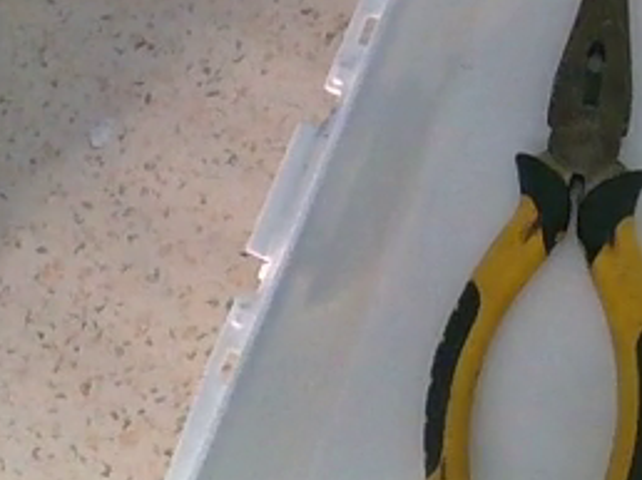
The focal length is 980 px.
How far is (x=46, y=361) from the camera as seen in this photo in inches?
11.87

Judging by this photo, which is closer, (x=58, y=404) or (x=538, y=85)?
(x=538, y=85)

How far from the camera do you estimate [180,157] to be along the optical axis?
0.986ft

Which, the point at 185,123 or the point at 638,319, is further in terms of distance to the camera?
the point at 185,123

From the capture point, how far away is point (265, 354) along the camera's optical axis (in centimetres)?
21.6

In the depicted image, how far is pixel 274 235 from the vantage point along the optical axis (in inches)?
8.36

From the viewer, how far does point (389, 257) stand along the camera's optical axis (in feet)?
0.904

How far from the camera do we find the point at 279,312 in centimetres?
21.5

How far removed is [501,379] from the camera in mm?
263

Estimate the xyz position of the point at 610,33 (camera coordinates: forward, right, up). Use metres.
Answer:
(0.261, 0.078, 0.056)

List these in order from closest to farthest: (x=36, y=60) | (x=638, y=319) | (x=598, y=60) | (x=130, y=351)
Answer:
(x=638, y=319) → (x=598, y=60) → (x=130, y=351) → (x=36, y=60)

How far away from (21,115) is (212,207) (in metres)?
0.077

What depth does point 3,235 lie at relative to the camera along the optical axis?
0.312 metres

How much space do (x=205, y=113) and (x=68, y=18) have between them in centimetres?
6.2

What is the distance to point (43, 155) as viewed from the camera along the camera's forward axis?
31.3 cm

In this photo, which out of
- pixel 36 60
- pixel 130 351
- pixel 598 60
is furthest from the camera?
pixel 36 60

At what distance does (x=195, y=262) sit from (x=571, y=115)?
11.7cm

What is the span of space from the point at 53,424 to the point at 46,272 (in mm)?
47

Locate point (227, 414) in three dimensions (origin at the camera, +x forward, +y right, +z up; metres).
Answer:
(0.210, -0.020, -0.037)

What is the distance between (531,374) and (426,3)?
0.330 feet

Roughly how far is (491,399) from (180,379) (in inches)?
3.55

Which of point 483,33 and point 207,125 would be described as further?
point 207,125

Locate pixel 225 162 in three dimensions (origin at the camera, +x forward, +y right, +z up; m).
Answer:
(0.296, -0.029, 0.024)
